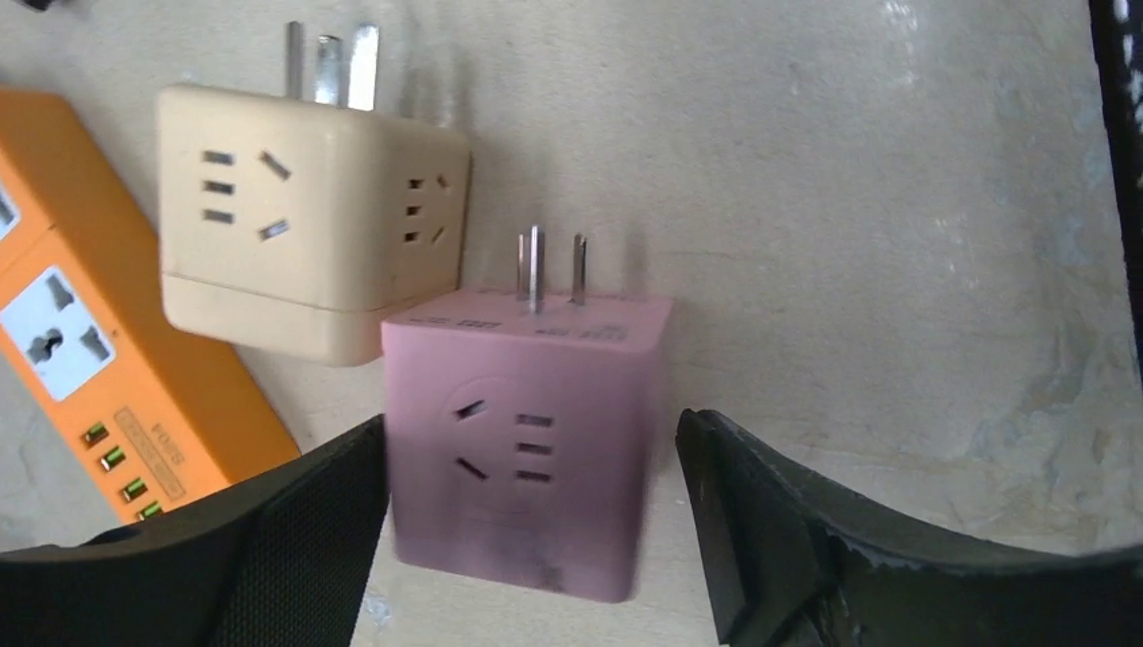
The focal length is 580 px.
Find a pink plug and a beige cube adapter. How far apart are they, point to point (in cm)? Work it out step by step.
Pink plug: pixel (526, 421), depth ≈ 12.1 cm
Beige cube adapter: pixel (316, 189), depth ≈ 12.1 cm
Offset across the image ≈ 6.5 cm
Depth offset = 12.1 - 12.1 = 0.0 cm
Straight-line distance = √(offset across the image² + depth offset²) = √(6.5² + 0.0²) = 6.5 cm
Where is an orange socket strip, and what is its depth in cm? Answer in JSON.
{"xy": [144, 390], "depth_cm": 17.9}
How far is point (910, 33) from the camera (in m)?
0.140
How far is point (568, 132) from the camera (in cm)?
16.3
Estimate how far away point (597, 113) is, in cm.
16.0
